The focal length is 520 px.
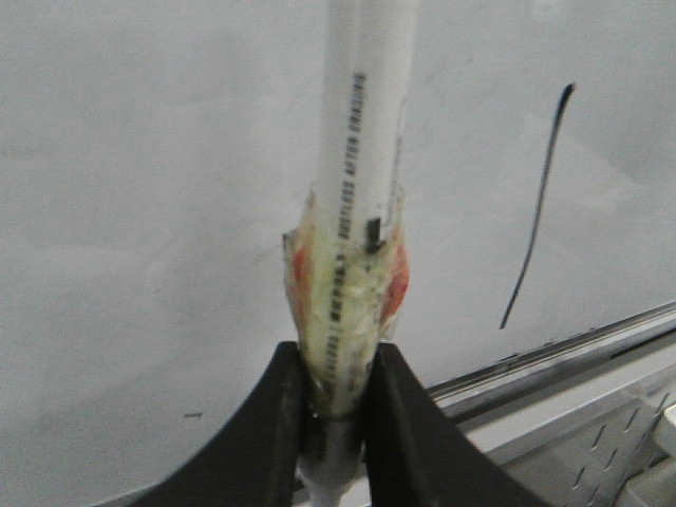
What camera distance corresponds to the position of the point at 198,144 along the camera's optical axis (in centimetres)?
12.3

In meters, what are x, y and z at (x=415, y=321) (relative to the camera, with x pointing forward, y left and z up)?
(0.196, -0.029, -0.033)

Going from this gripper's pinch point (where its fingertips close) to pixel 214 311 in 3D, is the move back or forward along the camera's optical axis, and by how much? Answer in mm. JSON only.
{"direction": "forward", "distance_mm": 30}

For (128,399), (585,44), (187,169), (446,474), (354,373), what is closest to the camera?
(446,474)

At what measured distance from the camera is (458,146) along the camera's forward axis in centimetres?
16.7

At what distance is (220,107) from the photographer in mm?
122

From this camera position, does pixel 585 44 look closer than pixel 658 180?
Yes

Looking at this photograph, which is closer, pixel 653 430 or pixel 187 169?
pixel 187 169

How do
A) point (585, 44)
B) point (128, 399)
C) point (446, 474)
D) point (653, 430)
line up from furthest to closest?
point (653, 430), point (585, 44), point (128, 399), point (446, 474)

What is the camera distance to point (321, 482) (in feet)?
0.373

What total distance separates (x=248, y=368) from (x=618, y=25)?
16.9 cm

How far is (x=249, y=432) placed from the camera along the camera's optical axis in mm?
77

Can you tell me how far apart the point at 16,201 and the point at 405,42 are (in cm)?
8.5

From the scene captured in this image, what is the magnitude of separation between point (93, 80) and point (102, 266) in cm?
4.3

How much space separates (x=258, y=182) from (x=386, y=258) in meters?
0.052

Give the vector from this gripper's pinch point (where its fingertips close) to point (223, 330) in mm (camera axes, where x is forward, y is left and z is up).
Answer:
(34, 33, 5)

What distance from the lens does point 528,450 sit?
0.293 metres

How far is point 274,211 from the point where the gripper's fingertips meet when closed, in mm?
49

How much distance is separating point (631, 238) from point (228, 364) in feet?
0.660

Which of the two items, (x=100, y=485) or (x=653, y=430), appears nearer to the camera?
(x=100, y=485)

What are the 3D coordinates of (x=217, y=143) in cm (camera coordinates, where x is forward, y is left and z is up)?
(12.5, 2.9, 2.1)

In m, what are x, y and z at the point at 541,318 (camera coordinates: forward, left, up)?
(0.243, -0.094, -0.040)

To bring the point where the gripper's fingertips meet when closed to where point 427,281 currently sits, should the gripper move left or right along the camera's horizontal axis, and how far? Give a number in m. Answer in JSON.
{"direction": "right", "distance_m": 0.033}

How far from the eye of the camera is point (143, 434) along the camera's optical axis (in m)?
0.154

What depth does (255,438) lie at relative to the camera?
0.249ft

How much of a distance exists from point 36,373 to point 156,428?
0.134 feet

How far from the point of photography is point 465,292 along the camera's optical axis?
0.667 ft
